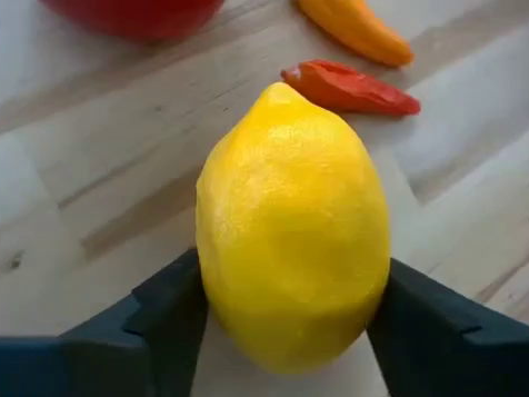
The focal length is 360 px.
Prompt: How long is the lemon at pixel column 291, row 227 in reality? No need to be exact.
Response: 7 cm

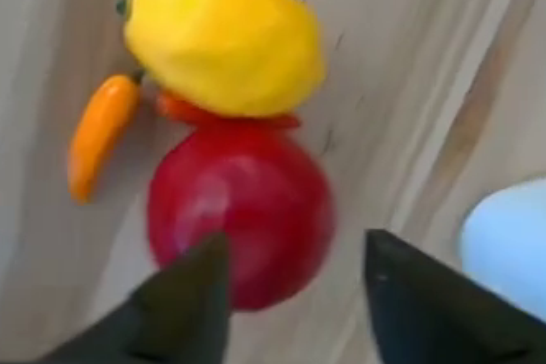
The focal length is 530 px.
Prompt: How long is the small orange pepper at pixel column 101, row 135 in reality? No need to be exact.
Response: 5 cm

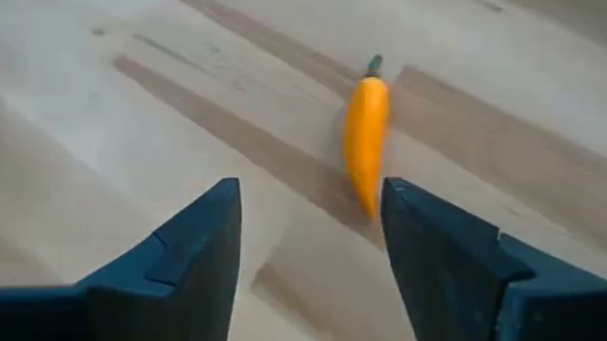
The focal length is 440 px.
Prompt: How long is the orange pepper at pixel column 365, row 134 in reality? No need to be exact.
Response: 6 cm

